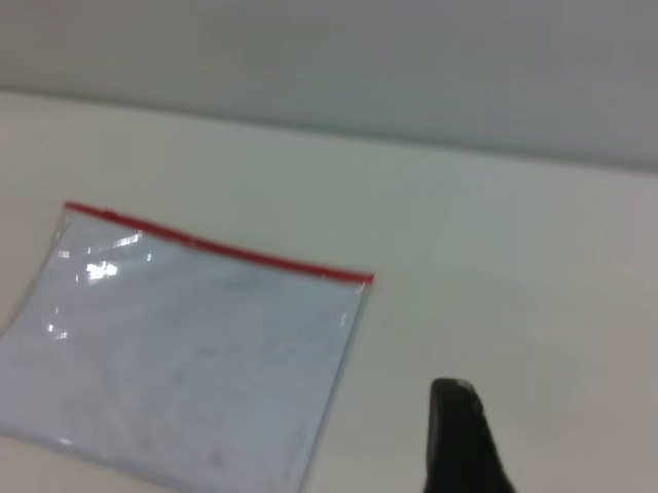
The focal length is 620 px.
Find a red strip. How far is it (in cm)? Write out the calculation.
Position in the image: (192, 241)
Endpoints: (80, 212), (371, 282)
Apparent span = sqrt((371 - 80)^2 + (282 - 212)^2) = 299 px
Physical span ≈ 31.8 cm
Distance = focal length * physical span / apparent span = 620 * 31.8 / 299 = 65.9 cm
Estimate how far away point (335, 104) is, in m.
0.674
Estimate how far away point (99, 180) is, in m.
0.695
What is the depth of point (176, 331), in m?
0.567
